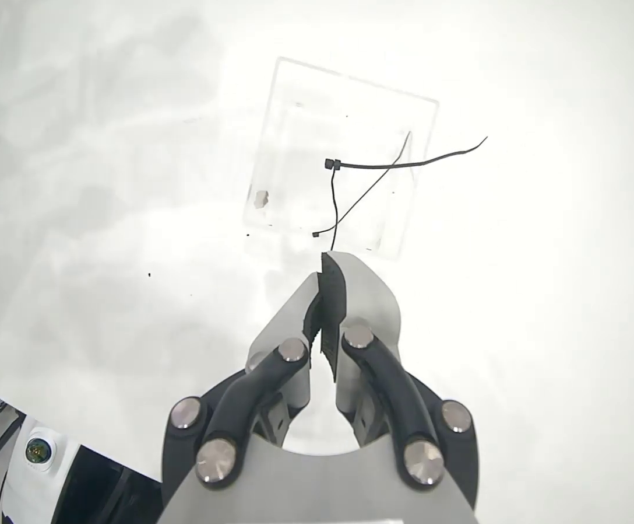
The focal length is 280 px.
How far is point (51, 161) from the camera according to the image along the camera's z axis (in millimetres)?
192

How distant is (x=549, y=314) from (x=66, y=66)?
1.339ft

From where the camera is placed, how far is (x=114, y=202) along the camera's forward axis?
0.197 meters

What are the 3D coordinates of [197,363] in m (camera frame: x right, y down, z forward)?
(-0.089, 0.075, 0.213)

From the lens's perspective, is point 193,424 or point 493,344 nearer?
point 193,424

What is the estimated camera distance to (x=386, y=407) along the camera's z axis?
0.225 ft

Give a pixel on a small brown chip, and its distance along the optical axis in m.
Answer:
[260,199], 0.200 m

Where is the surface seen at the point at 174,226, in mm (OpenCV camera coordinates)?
(-101, -24, 200)

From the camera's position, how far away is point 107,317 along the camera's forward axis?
0.207 m

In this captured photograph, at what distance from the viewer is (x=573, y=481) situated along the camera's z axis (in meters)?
0.234

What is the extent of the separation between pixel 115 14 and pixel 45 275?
0.630ft

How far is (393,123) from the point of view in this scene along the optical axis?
0.638ft

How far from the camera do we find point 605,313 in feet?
0.703

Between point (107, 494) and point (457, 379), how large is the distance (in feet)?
2.079

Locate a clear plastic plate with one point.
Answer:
[345,95]

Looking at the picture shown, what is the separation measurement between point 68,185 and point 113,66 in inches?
3.50

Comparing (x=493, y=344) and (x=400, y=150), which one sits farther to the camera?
(x=493, y=344)

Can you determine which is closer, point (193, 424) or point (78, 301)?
point (193, 424)

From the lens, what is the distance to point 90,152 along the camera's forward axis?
192mm
